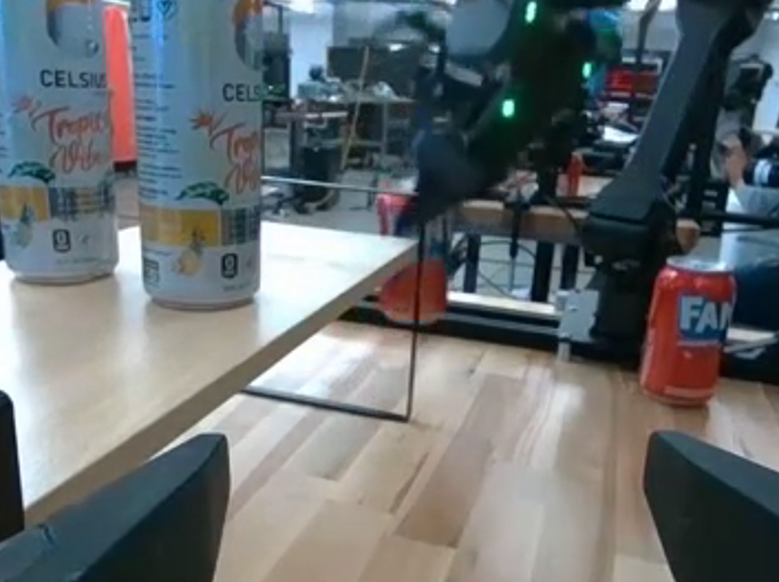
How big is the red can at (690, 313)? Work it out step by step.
True size ≈ 12.6 cm
Endpoints: (673, 401), (701, 261)
Apparent size = √((701 − 673)² + (401 − 261)²) = 143 px
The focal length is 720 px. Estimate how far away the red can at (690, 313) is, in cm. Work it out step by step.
Distance from the camera = focal length × true size / apparent size = 720 × 12.6 / 143 = 63.4 cm
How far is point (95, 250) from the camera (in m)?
0.372
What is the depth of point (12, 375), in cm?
25.6
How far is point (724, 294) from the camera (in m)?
0.611
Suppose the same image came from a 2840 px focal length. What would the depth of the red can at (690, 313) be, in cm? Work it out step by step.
Distance from the camera = focal length × true size / apparent size = 2840 × 12.6 / 143 = 250.2 cm
